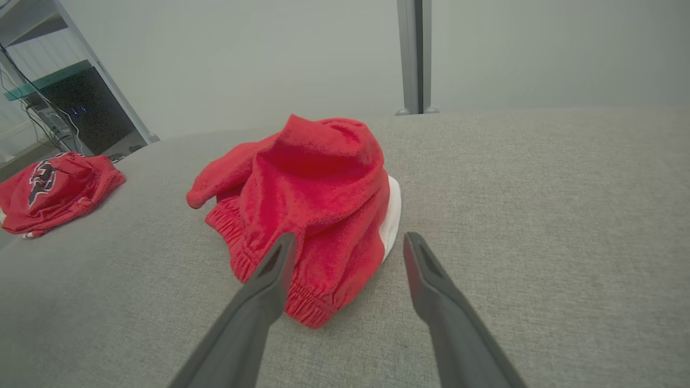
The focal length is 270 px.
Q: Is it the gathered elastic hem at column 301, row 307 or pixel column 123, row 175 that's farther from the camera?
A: Between the gathered elastic hem at column 301, row 307 and pixel column 123, row 175, the object deeper in the scene is pixel column 123, row 175.
